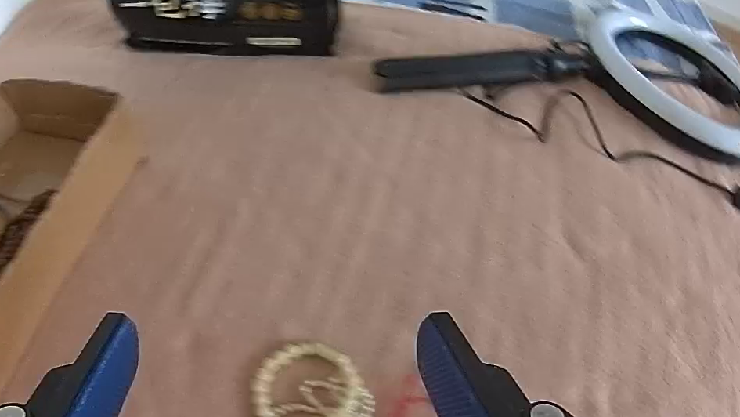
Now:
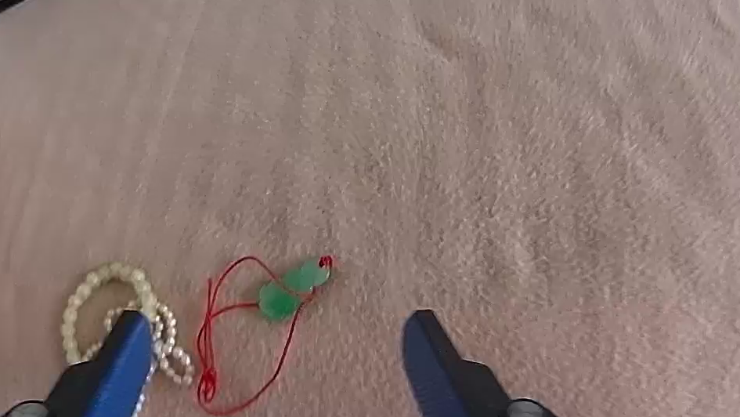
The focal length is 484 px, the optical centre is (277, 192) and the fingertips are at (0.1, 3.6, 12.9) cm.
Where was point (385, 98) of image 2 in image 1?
[538, 277]
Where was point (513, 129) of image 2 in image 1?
[611, 320]
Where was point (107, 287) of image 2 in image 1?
[307, 360]
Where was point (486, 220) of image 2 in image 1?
[588, 374]
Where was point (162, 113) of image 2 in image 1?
[366, 231]
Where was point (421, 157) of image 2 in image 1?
[556, 325]
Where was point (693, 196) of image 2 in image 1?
[703, 384]
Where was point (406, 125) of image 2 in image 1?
[549, 300]
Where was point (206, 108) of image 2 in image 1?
[407, 242]
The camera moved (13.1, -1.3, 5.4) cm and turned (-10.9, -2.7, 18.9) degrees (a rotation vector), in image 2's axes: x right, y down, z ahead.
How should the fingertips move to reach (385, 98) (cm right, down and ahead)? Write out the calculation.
In image 1: (538, 277)
Lens distortion: too large to triangulate
Estimated depth ≈ 21.1 cm
Right of the camera ≈ 4.9 cm
Down from the camera ≈ -4.2 cm
From the fingertips = (right, down, depth) - fingertips = (4.9, -4.2, 21.1) - (0.1, 3.6, 12.9) = (4.8, -7.8, 8.2) cm
Is that point where the fingertips would close? no
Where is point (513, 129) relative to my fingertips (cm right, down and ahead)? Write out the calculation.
In image 1: (611, 320)
Lens distortion: too large to triangulate
Estimated depth ≈ 18.3 cm
Right of the camera ≈ 9.8 cm
Down from the camera ≈ -2.6 cm
From the fingertips = (right, down, depth) - fingertips = (9.8, -2.6, 18.3) - (0.1, 3.6, 12.9) = (9.7, -6.2, 5.4) cm
Is that point where the fingertips would close? no
